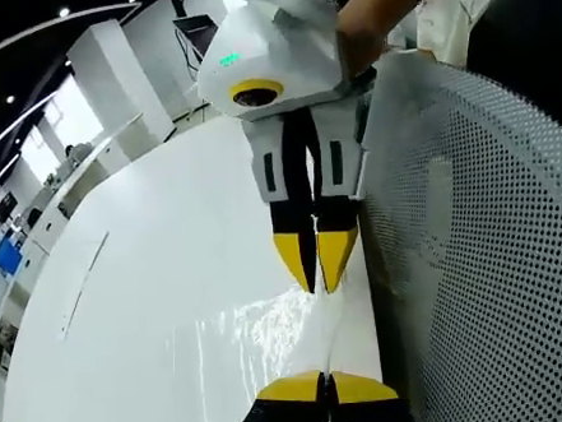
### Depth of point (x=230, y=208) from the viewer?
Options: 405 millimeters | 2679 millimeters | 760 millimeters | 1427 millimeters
405 millimeters

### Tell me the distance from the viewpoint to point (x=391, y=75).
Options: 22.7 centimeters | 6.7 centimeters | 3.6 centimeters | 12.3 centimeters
22.7 centimeters

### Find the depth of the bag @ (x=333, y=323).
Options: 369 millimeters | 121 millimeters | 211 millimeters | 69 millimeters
211 millimeters

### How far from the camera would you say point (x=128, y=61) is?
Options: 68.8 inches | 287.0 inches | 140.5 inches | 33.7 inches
140.5 inches

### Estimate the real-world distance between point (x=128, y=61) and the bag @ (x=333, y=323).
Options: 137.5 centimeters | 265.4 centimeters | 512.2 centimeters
512.2 centimeters

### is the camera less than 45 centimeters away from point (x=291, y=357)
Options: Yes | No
Yes

